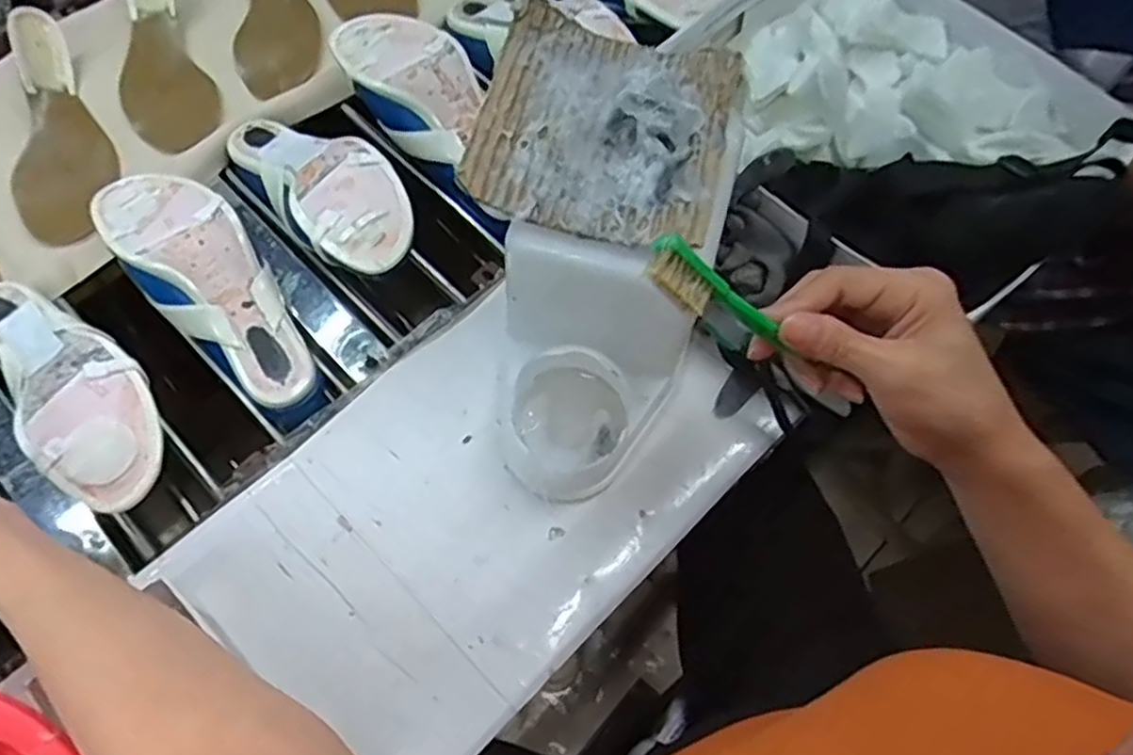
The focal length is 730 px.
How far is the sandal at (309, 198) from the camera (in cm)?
64.6
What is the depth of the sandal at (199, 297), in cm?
60.6
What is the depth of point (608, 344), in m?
0.433
